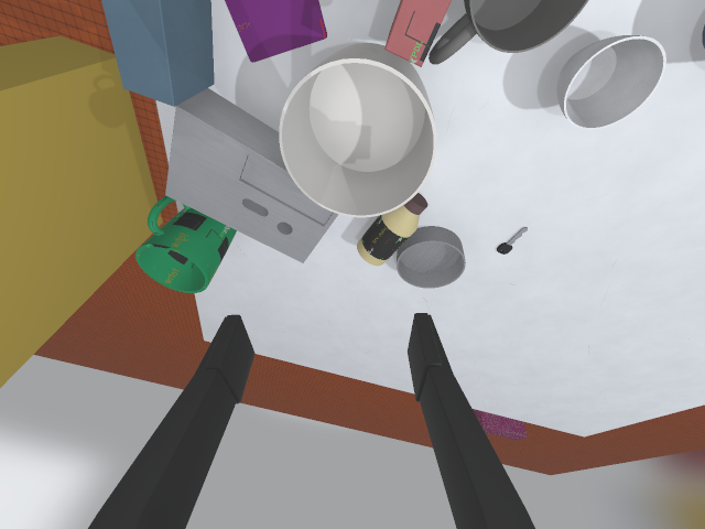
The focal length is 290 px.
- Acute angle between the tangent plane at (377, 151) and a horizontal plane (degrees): 0°
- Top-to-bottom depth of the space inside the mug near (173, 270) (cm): 10.5 centimeters
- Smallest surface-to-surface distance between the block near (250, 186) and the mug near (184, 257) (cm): 1.5 centimeters
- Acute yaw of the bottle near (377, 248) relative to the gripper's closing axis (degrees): 60°
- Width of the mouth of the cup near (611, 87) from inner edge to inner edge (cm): 6.3 centimeters
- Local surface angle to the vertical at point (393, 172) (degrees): 4°
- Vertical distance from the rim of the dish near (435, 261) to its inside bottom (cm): 3.1 centimeters
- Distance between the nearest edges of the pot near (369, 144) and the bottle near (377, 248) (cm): 2.8 centimeters
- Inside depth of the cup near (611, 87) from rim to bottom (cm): 4.6 centimeters
